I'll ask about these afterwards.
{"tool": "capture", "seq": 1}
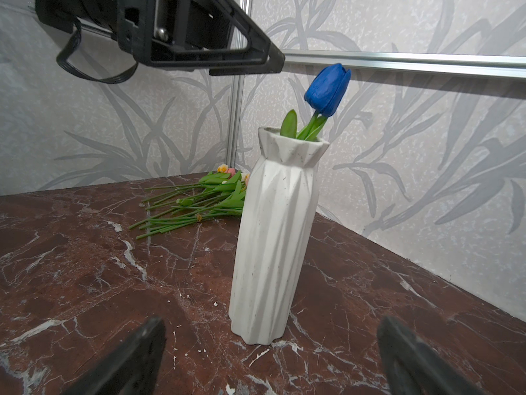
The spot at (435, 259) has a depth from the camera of five hundred ten millimetres.
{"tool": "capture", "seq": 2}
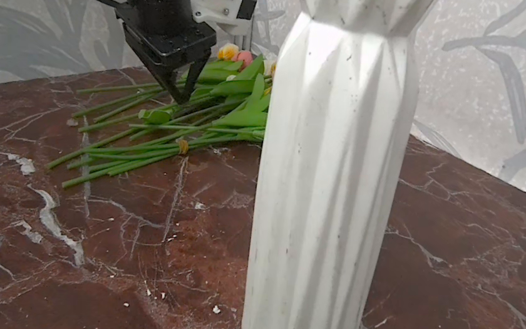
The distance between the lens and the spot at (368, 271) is two hundred fifty-four millimetres.
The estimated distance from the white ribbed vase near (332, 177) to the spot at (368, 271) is seventy-six millimetres.
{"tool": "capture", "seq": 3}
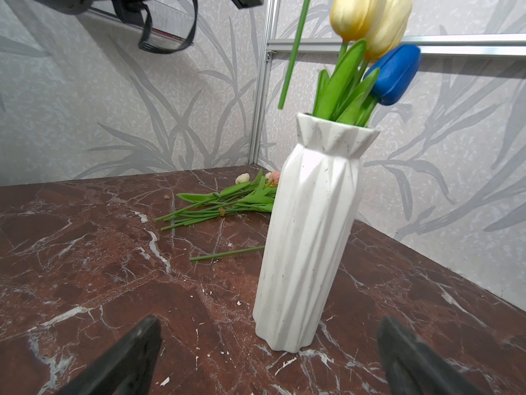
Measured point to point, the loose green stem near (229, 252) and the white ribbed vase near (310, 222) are two hundred thirty-four millimetres apart.
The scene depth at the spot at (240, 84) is eight hundred two millimetres.
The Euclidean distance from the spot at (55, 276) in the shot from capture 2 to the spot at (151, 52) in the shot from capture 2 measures two hundred eleven millimetres.
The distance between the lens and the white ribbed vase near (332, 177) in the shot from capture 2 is two hundred nine millimetres.
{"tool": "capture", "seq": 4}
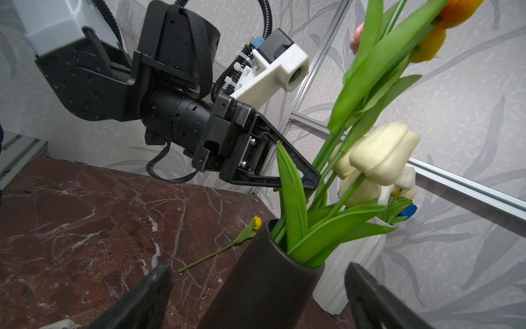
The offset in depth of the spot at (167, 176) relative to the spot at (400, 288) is two hundred twenty-three millimetres.
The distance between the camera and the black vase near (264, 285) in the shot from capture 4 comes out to one hundred sixty-eight millimetres.
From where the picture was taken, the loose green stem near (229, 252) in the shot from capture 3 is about three hundred ninety-one millimetres away.
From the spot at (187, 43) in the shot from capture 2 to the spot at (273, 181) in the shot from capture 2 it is two hundred fifty-three millimetres.
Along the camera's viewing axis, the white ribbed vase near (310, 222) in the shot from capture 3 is one hundred ninety-two millimetres out.
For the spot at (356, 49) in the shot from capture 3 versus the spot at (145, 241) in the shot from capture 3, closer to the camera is the spot at (356, 49) in the shot from capture 3.
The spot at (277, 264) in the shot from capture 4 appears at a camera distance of one hundred sixty-four millimetres.
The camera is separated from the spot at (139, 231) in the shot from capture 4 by three hundred eighty-four millimetres.
